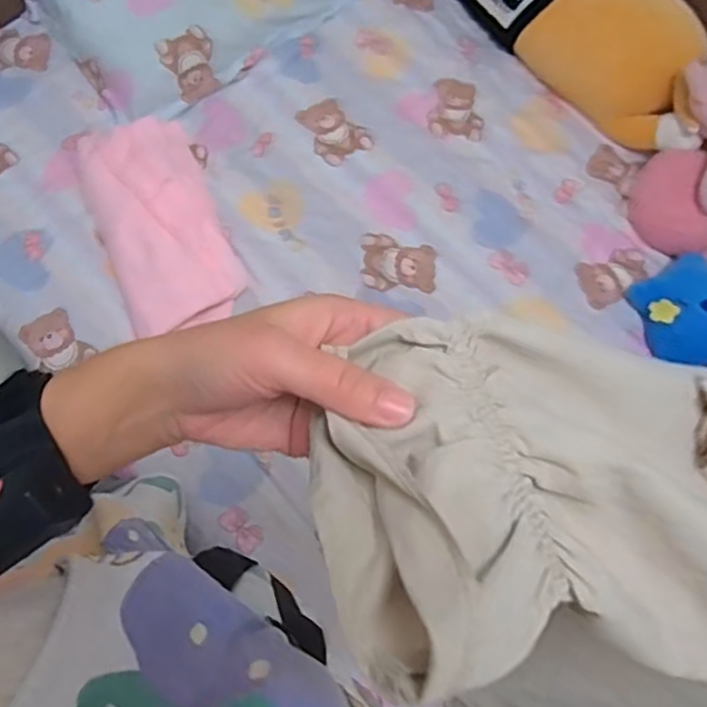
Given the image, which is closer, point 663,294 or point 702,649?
point 702,649

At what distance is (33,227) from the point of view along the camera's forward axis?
911 mm

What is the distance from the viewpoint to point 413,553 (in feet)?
0.714

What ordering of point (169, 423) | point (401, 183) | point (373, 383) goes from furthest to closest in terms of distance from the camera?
point (401, 183), point (169, 423), point (373, 383)

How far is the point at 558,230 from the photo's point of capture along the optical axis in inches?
43.65

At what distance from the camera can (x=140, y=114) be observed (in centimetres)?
100.2

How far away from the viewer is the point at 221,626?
34.9cm

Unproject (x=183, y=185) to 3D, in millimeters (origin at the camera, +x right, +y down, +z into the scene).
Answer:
(-260, -254, 939)

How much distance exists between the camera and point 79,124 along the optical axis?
38.76 inches

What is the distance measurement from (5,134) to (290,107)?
47.5 cm

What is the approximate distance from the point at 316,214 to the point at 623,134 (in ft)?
1.713

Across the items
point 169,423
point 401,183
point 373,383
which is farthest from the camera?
point 401,183

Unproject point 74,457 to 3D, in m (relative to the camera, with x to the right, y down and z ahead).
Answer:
(-0.128, 0.048, 0.283)

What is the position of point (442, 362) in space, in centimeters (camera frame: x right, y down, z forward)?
(2.9, 0.2, 25.8)

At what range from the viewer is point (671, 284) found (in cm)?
112.7

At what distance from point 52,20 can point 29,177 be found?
0.958 ft

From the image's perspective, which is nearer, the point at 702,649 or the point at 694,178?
the point at 702,649

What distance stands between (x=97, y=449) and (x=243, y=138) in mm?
868

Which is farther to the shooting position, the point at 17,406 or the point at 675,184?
the point at 675,184

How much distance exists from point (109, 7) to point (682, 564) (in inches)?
41.57

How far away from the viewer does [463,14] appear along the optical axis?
1209 mm

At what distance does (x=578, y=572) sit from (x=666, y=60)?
1.096m

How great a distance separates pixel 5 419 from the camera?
28.4 cm
